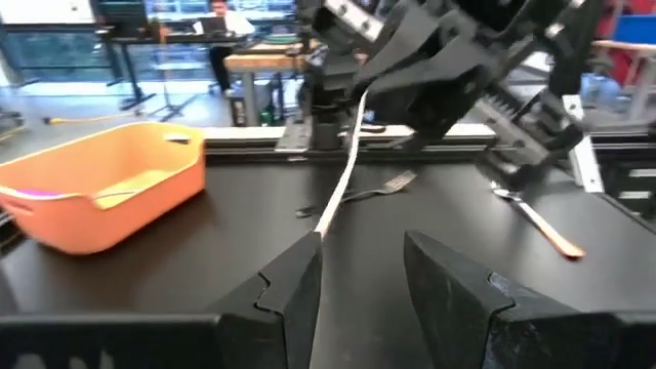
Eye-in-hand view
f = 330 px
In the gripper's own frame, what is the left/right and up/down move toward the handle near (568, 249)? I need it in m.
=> 0.230m to the right, then 0.118m down.
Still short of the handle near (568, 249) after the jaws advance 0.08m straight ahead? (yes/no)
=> Yes.
